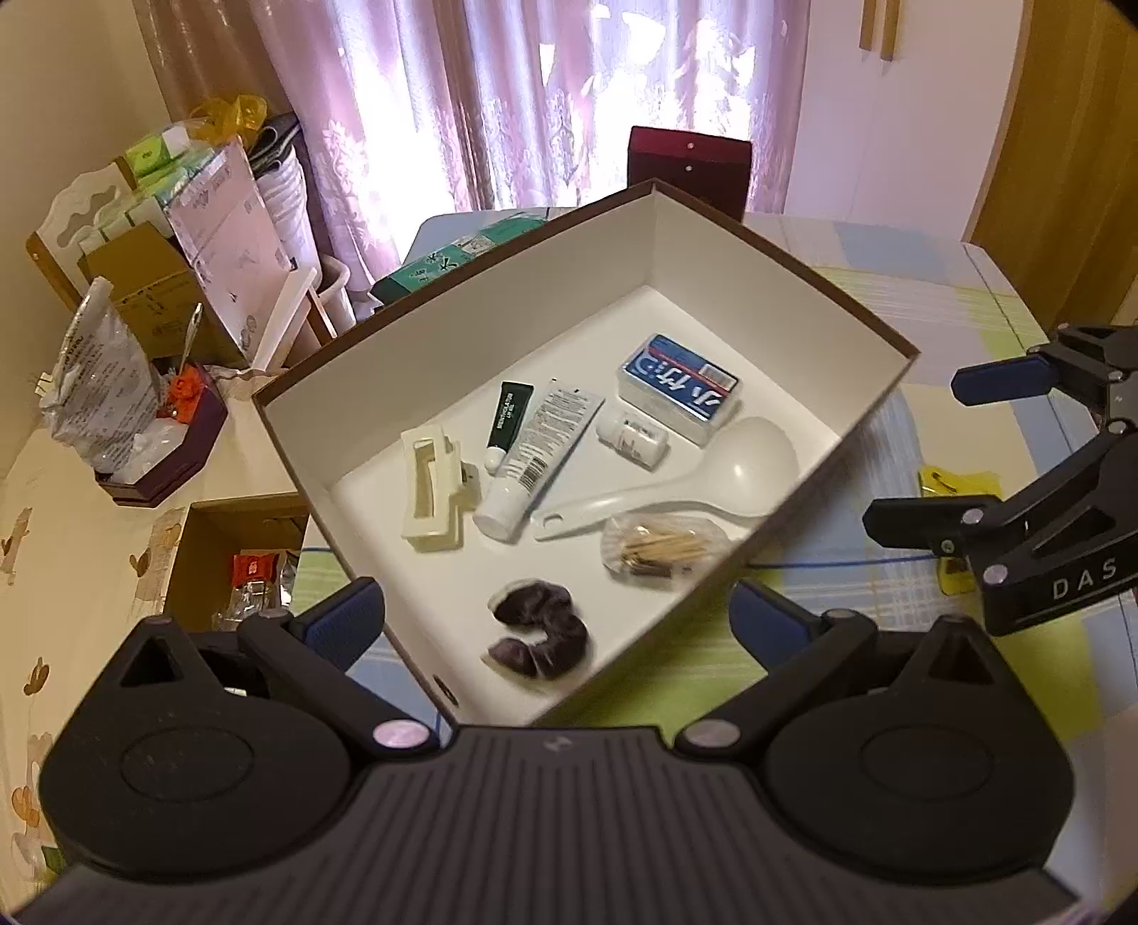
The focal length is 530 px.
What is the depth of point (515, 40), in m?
1.01
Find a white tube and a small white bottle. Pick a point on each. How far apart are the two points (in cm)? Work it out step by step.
White tube: at (567, 409), depth ≈ 38.8 cm
Small white bottle: at (641, 441), depth ≈ 35.1 cm
Gap in the image plane ≈ 5.5 cm
Depth gap = 38.8 − 35.1 = 3.7 cm
Total distance = √(gap in the image plane² + depth gap²) = √(5.5² + 3.7²) = 6.6 cm
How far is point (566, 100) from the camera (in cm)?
114.9
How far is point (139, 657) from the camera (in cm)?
6.5
